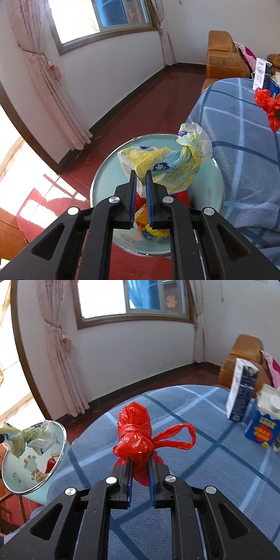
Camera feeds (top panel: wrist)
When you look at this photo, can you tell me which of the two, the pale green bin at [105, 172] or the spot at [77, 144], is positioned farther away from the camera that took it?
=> spot at [77, 144]
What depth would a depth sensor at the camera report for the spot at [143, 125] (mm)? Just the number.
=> 1300
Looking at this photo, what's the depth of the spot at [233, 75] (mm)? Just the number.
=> 837
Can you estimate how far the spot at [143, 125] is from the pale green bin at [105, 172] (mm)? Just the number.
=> 1082
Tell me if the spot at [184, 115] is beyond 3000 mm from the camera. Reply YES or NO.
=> NO
